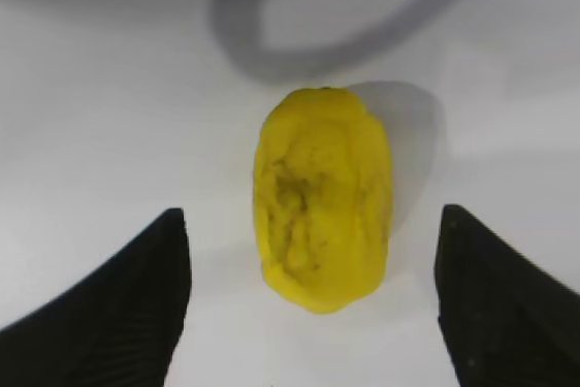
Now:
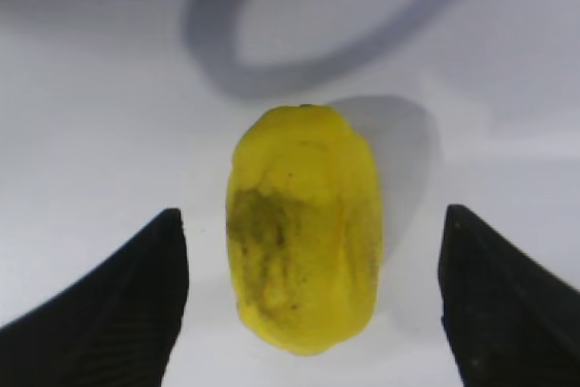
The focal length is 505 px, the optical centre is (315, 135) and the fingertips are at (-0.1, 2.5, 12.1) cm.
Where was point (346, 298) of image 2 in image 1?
[361, 260]
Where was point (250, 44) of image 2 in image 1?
[272, 32]
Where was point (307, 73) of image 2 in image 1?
[323, 59]
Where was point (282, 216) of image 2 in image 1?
[305, 186]
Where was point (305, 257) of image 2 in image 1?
[326, 223]
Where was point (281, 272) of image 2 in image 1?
[304, 236]
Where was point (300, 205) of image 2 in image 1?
[322, 176]
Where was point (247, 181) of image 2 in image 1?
[273, 153]
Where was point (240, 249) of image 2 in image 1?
[267, 215]
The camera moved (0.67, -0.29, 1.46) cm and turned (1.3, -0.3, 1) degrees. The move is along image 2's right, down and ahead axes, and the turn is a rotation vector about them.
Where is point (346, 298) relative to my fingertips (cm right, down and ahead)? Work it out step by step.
In image 1: (361, 260)
Lens distortion: small
Without the rotation = (361, 260) rotated by (-1.3, 0.3, -1) degrees = (366, 271)
Parallax in y = 271 - 298 = -27 px
Pixels from centre = 271 - 135 = 136 px
Depth = (focal length × move down - pixels from centre × move ahead) / parallax = (505 × (-0.29) - 136 × 1.46) / (-27) = (-146.45 - 198.56) / (-27) = -345.01 / (-27) = 12.8 cm
Right of the camera = (x - centre x) × depth / focal length = (346 - 315) × 12.8 / 505 = 0.8 cm
Down from the camera = (y - centre y) × depth / focal length = (298 - 135) × 12.8 / 505 = 4.1 cm
Offset = (right, down, depth) - fingertips = (0.8, 4.1, 12.8) - (-0.1, 2.5, 12.1) = (0.9, 1.6, 0.7) cm
Would closing now pinch that exact spot? maybe
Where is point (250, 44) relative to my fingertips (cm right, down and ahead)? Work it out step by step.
In image 1: (272, 32)
Lens distortion: small
Without the rotation = (272, 32) rotated by (-1.3, 0.3, -1) degrees = (273, 45)
Parallax in x = 273 - 250 = 23 px
Pixels from centre = 273 - 315 = -42 px
Depth = (focal length × move right - pixels from centre × move ahead) / parallax = (505 × 0.67 - (-42) × 1.46) / 23 = (338.35 - (-61.32)) / 23 = 399.67 / 23 = 17.4 cm
Right of the camera = (x - centre x) × depth / focal length = (250 - 315) × 17.4 / 505 = -2.2 cm
Down from the camera = (y - centre y) × depth / focal length = (44 - 135) × 17.4 / 505 = -3.1 cm
Offset = (right, down, depth) - fingertips = (-2.2, -3.1, 17.4) - (-0.1, 2.5, 12.1) = (-2.1, -5.6, 5.3) cm
Would closing now pinch that exact spot? no
